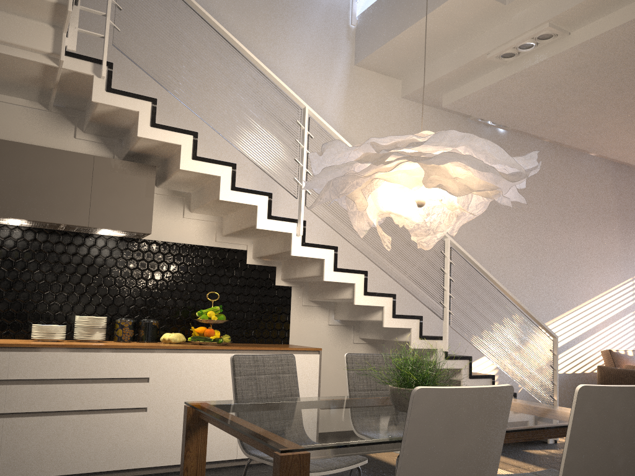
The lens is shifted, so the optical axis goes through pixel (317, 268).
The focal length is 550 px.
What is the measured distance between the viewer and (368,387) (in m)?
3.38

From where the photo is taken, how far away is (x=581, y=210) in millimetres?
7361

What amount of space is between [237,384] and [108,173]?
2.13m

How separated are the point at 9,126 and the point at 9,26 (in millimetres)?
1008

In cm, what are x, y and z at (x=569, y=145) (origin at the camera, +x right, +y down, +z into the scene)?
(332, -161, 723)

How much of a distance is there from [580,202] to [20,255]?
21.8 ft

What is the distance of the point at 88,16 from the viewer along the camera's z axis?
4374mm

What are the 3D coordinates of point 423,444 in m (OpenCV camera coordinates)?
(0.32, 0.54, 1.68)

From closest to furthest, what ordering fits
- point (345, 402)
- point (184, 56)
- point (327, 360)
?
point (345, 402) < point (184, 56) < point (327, 360)

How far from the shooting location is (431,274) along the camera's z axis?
4731 millimetres

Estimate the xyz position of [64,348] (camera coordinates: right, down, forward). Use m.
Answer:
(-1.65, 0.53, 3.59)

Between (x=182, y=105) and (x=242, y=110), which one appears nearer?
(x=242, y=110)

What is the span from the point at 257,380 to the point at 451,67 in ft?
12.6

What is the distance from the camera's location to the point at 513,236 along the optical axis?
6.66 metres

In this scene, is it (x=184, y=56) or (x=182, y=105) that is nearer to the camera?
(x=184, y=56)

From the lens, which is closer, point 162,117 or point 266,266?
point 162,117

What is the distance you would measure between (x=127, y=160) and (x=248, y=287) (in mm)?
1460

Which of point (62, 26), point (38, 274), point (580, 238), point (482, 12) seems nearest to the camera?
point (62, 26)

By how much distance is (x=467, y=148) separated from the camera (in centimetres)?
240

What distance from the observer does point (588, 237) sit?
291 inches

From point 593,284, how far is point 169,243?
5.71 metres

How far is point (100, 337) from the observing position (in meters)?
4.01

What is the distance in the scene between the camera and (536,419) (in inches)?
94.7
